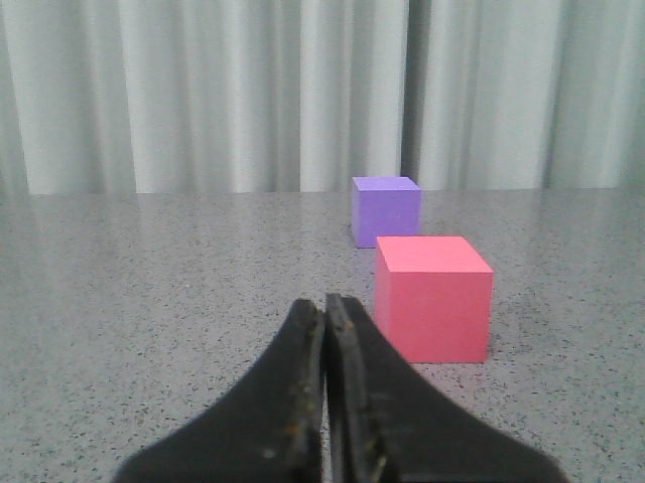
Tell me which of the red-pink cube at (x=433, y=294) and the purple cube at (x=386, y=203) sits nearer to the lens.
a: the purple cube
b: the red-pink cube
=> b
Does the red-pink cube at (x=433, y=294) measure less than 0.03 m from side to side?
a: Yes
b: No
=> b
